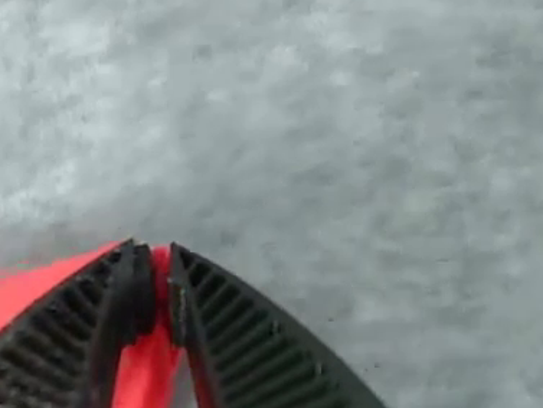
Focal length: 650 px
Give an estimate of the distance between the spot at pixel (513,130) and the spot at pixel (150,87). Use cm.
9.0 centimetres

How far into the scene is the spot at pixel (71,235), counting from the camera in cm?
16.1 centimetres

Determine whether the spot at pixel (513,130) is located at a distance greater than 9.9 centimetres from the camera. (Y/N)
Y

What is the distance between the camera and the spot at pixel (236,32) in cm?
16.6 centimetres

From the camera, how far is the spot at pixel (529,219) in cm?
16.6 centimetres

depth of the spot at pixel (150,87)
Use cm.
16.4 centimetres

